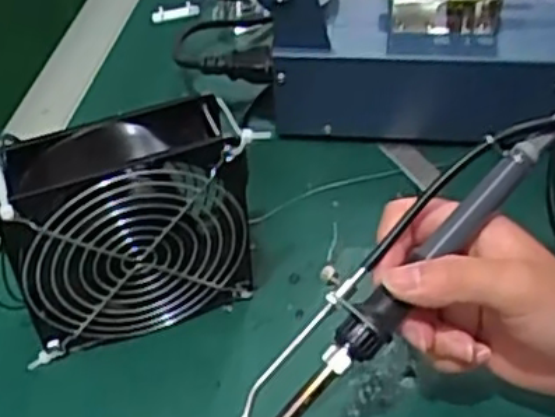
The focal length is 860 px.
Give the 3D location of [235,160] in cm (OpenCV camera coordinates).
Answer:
(-2.0, -2.3, 40.8)

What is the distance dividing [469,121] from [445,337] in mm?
190

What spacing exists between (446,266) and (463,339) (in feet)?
0.13

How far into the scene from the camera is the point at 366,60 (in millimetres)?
523

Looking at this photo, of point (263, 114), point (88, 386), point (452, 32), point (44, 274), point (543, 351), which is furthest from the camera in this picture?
point (263, 114)

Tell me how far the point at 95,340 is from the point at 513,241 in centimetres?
22.6

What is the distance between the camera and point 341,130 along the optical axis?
1.823 ft

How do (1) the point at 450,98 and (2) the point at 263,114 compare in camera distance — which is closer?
(1) the point at 450,98

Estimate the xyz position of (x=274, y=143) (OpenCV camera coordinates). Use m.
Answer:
(-0.002, -0.042, 0.563)

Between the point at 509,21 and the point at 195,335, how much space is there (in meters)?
0.26

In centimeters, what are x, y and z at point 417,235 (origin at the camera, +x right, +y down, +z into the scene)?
(6.4, 1.3, 39.5)

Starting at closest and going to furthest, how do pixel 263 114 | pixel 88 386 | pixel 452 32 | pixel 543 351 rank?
pixel 543 351 → pixel 88 386 → pixel 452 32 → pixel 263 114

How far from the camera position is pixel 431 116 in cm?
54.1

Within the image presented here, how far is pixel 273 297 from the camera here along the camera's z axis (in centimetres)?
48.5

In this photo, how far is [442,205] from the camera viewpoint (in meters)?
0.39

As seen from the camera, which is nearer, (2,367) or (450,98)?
(2,367)

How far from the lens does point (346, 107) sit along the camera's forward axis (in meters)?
0.54

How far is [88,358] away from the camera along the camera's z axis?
46.2 cm

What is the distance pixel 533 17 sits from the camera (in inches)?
20.58

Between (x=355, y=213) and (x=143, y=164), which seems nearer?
(x=143, y=164)

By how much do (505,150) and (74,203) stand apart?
0.641 feet

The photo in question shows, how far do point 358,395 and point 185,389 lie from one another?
0.298ft

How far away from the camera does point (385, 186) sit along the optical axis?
0.54m
